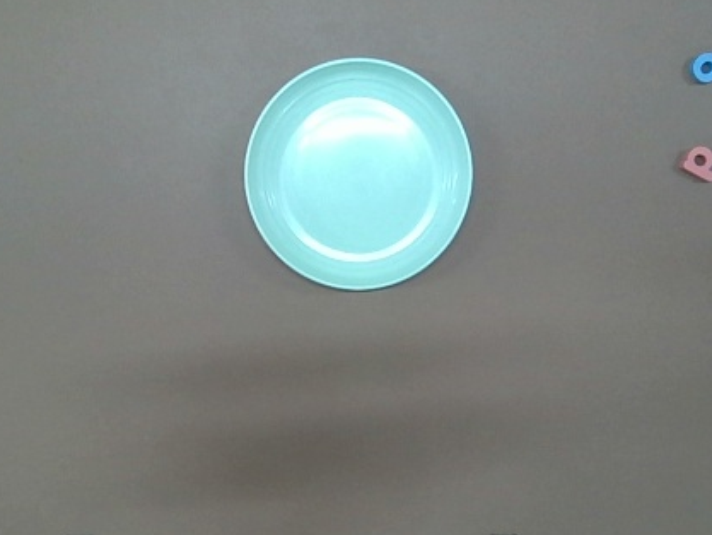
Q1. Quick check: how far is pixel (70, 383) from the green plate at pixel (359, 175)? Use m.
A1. 0.335

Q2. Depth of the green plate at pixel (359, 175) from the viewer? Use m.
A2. 0.598

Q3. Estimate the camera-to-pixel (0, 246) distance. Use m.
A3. 0.596

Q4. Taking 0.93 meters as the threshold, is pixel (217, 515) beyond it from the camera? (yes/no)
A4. No.

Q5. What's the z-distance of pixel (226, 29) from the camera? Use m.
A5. 0.583

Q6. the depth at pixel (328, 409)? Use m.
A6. 0.629

